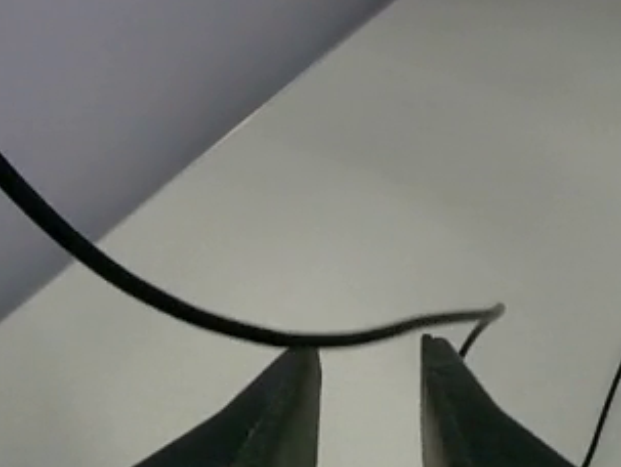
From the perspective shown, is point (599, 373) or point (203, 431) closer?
point (203, 431)

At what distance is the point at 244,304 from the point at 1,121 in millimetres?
297

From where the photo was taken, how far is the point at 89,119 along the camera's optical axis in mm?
721

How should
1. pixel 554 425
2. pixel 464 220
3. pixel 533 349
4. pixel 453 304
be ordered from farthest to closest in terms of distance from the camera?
pixel 464 220 > pixel 453 304 > pixel 533 349 > pixel 554 425

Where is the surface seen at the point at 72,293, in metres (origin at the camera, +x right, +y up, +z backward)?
(-0.184, -0.047, -0.651)

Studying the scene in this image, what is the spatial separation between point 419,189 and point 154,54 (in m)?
0.316

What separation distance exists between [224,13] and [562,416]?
51.7 cm

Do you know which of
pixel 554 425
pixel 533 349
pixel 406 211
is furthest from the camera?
pixel 406 211

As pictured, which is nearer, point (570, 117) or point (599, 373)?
point (599, 373)

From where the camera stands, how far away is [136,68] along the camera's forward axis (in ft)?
2.376

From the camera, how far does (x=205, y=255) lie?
59.4 centimetres

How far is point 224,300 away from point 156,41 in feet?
0.942

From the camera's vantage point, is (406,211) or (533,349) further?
(406,211)

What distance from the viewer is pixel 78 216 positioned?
2.446 feet

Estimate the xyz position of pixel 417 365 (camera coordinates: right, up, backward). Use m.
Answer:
(0.055, -0.069, -0.417)

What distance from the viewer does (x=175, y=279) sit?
0.592m

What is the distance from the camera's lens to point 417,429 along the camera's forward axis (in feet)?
1.274

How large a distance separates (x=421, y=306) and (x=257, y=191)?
0.701ft

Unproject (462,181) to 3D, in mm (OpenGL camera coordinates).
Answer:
(95, 33, -504)

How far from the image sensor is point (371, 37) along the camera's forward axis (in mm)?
705

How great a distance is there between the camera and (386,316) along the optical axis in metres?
0.454

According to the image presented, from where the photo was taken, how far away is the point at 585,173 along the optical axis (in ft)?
1.484

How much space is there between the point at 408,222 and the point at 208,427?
16.08 inches
